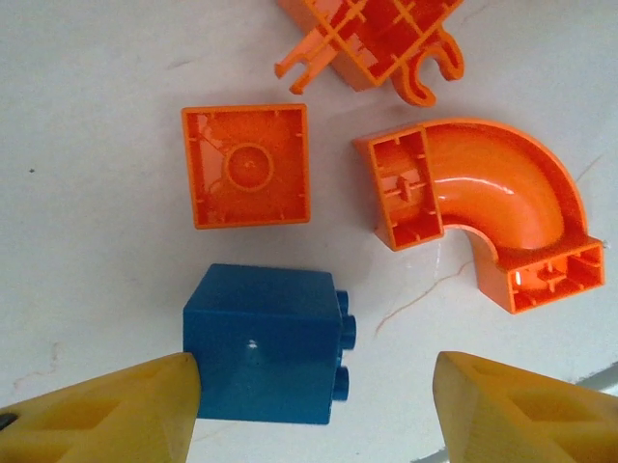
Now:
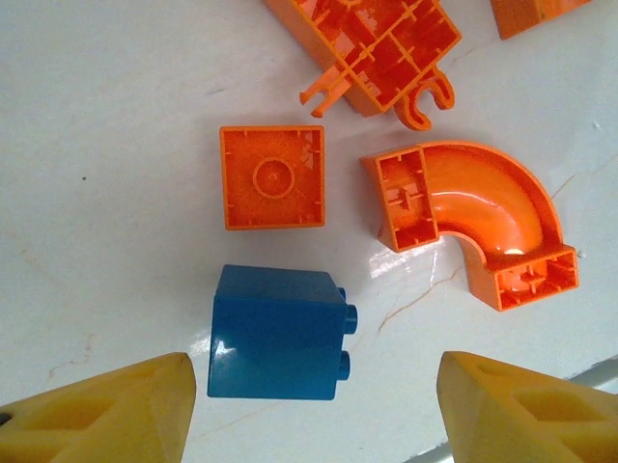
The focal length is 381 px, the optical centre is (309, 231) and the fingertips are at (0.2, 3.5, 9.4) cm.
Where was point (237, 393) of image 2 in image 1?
[220, 414]
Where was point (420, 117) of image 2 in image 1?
[422, 90]
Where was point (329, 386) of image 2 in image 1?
[324, 407]
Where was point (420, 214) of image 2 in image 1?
[422, 206]
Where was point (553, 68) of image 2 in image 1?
[583, 27]
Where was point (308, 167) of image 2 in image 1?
[289, 153]
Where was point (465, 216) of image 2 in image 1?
[475, 206]
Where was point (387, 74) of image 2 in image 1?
[382, 38]
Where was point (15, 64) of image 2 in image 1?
out of view
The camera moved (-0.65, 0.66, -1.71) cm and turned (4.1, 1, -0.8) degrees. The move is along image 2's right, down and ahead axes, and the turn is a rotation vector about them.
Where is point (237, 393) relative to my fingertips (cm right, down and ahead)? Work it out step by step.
In image 1: (220, 414)
Lens distortion: small
With the camera's turn undone = (220, 414) rotated by (-4.1, -1, 0.8) degrees = (207, 448)
Disparity in y = 448 - 393 = 55 px
Pixels from centre = 448 - 231 = 217 px
Depth = (focal length * move down - pixels from centre * move ahead) / disparity = (381 * 0.66 - 217 * (-1.71)) / 55 = (251.46 - (-371.07)) / 55 = 622.53 / 55 = 11.3 cm
Right of the camera = (x - centre x) * depth / focal length = (237 - 309) * 11.3 / 381 = -2.1 cm
Down from the camera = (y - centre y) * depth / focal length = (393 - 231) * 11.3 / 381 = 4.8 cm
Offset = (right, down, depth) - fingertips = (-2.1, 4.8, 11.3) - (0.2, 3.5, 9.4) = (-2.3, 1.3, 1.9) cm
Is that point where the fingertips would close? no
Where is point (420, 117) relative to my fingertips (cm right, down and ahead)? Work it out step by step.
In image 1: (422, 90)
Lens distortion: small
With the camera's turn undone = (422, 90) rotated by (-4.1, -1, 0.8) degrees = (414, 122)
Disparity in x = 414 - 420 = -6 px, too small to triangulate
Depth by eye: about 11.8 cm
Right of the camera = (x - centre x) * depth / focal length = (420 - 309) * 11.8 / 381 = 3.4 cm
Down from the camera = (y - centre y) * depth / focal length = (117 - 231) * 11.8 / 381 = -3.5 cm
Offset = (right, down, depth) - fingertips = (3.4, -3.5, 11.8) - (0.2, 3.5, 9.4) = (3.2, -7.0, 2.4) cm
Is that point where the fingertips would close? no
